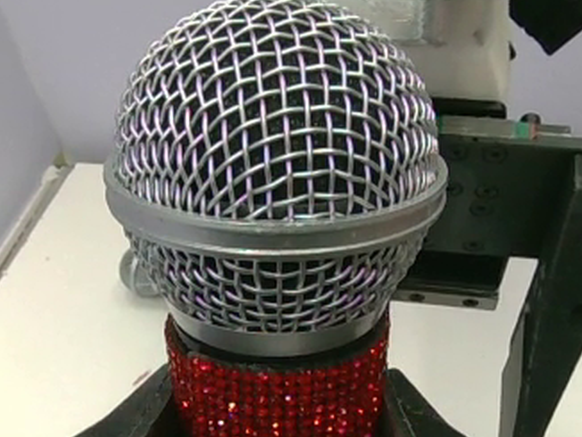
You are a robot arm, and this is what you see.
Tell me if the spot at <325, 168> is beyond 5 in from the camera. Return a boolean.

false

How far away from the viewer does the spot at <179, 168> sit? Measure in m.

0.089 m

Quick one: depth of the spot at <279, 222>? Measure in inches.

3.4 in

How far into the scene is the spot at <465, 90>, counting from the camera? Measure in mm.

192 mm

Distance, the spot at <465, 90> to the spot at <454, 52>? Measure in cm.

1.3 cm

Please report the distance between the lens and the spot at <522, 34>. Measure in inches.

26.2 in

